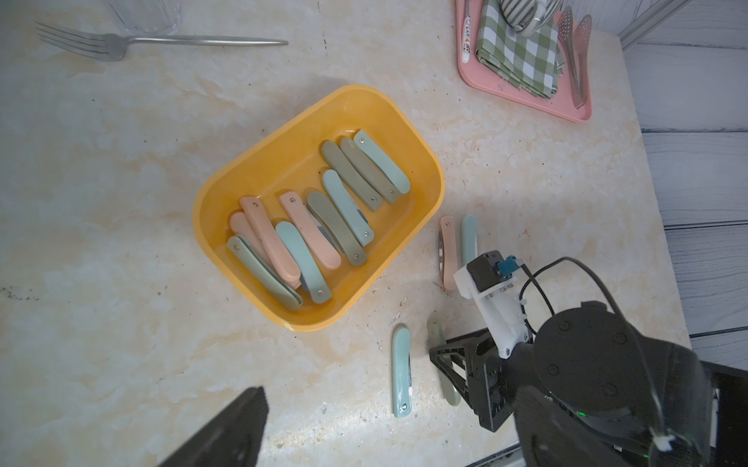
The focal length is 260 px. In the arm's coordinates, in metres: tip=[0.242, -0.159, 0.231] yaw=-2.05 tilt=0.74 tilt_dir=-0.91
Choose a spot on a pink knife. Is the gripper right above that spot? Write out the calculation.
Pink knife: at (447, 252)
Spot straight below the gripper: (311, 328)
Error right in the image ≈ 0.179 m
Error up in the image ≈ 0.090 m
Image right, in the arm's axes = (cos(yaw), sin(yaw)) = (cos(-2.05), sin(-2.05)) = (-0.461, -0.887)
Image up, in the arm's axes = (-sin(yaw), cos(yaw)) = (0.887, -0.461)
Move = error right · image right + error up · image up = 0.179 · (-0.461, -0.887) + 0.090 · (0.887, -0.461) = (-0.003, -0.200) m
Goal = tip + move = (0.242, -0.159) + (-0.003, -0.200) = (0.239, -0.359) m
Length of the move = √((-0.003)² + (-0.200)²) = 0.200 m
Lined up (within 0.02 m)? 0.200 ≥ 0.02, so no
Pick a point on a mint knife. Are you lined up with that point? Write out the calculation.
Mint knife: at (470, 238)
Spot straight below the gripper: (311, 328)
Error right in the image ≈ 0.218 m
Error up in the image ≈ 0.110 m
Image right, in the arm's axes = (cos(yaw), sin(yaw)) = (cos(-2.05), sin(-2.05)) = (-0.461, -0.887)
Image up, in the arm's axes = (-sin(yaw), cos(yaw)) = (0.887, -0.461)
Move = error right · image right + error up · image up = 0.218 · (-0.461, -0.887) + 0.110 · (0.887, -0.461) = (-0.003, -0.244) m
Goal = tip + move = (0.242, -0.159) + (-0.003, -0.244) = (0.239, -0.403) m
Length of the move = √((-0.003)² + (-0.244)²) = 0.244 m
Lined up (within 0.02 m)? 0.244 ≥ 0.02, so no
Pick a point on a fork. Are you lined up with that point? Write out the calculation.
Fork: at (162, 40)
Spot straight below the gripper: (311, 328)
Error right in the image ≈ -0.172 m
Error up in the image ≈ 0.289 m
Image right, in the arm's axes = (cos(yaw), sin(yaw)) = (cos(-2.05), sin(-2.05)) = (-0.461, -0.887)
Image up, in the arm's axes = (-sin(yaw), cos(yaw)) = (0.887, -0.461)
Move = error right · image right + error up · image up = -0.172 · (-0.461, -0.887) + 0.289 · (0.887, -0.461) = (0.336, 0.019) m
Goal = tip + move = (0.242, -0.159) + (0.336, 0.019) = (0.578, -0.140) m
Length of the move = √(0.336² + 0.019²) = 0.337 m
Lined up (within 0.02 m)? 0.337 ≥ 0.02, so no
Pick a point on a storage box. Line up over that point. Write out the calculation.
Storage box: at (283, 169)
Spot straight below the gripper: (311, 328)
Error right in the image ≈ -0.040 m
Error up in the image ≈ 0.168 m
Image right, in the arm's axes = (cos(yaw), sin(yaw)) = (cos(-2.05), sin(-2.05)) = (-0.461, -0.887)
Image up, in the arm's axes = (-sin(yaw), cos(yaw)) = (0.887, -0.461)
Move = error right · image right + error up · image up = -0.040 · (-0.461, -0.887) + 0.168 · (0.887, -0.461) = (0.167, -0.042) m
Goal = tip + move = (0.242, -0.159) + (0.167, -0.042) = (0.409, -0.201) m
Length of the move = √(0.167² + (-0.042)²) = 0.172 m
Lined up before the move (within 0.02 m)? 0.172 ≥ 0.02, so no
